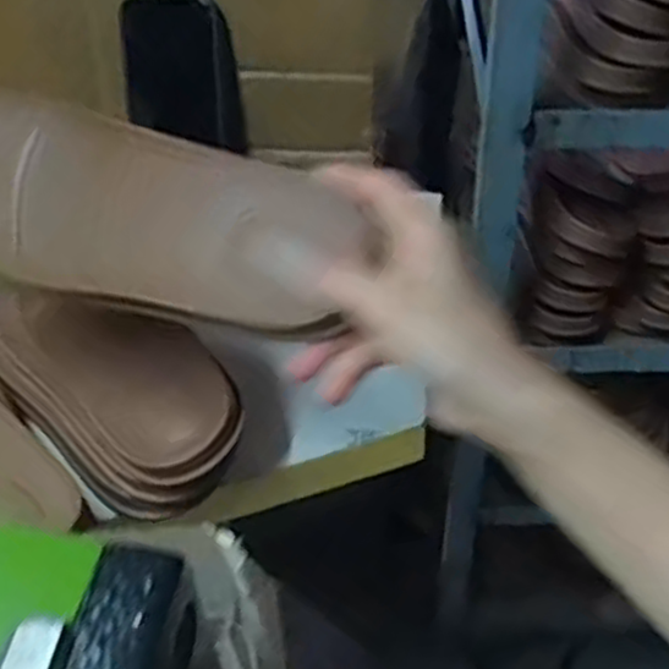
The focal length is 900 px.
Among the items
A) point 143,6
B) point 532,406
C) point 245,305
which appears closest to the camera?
point 532,406

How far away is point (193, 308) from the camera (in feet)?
1.402

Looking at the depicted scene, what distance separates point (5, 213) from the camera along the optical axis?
0.479 metres

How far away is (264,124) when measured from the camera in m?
0.766

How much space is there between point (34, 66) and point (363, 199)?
490mm

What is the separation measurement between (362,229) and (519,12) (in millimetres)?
263

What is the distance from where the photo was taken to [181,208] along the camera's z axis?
44.2 centimetres

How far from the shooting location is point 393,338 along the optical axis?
37.6 cm

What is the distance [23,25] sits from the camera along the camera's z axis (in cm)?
76.8

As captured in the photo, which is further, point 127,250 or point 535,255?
point 535,255

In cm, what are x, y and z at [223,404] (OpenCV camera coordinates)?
(-6.5, 4.1, 52.4)

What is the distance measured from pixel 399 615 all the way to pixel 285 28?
90.2 centimetres

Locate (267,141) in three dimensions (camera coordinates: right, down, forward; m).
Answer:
(-0.057, -0.164, 0.773)

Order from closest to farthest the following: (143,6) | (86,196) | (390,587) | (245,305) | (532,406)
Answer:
(532,406), (245,305), (86,196), (143,6), (390,587)

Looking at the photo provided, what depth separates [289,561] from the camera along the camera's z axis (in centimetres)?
133.8

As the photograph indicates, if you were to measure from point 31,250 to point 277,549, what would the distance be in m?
0.923

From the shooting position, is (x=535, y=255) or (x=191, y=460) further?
(x=535, y=255)

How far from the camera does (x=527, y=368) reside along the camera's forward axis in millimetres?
363

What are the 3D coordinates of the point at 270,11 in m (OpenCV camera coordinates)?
(-0.050, -0.253, 0.715)

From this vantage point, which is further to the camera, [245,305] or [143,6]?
[143,6]

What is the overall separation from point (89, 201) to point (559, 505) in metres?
0.275

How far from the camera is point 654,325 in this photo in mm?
804
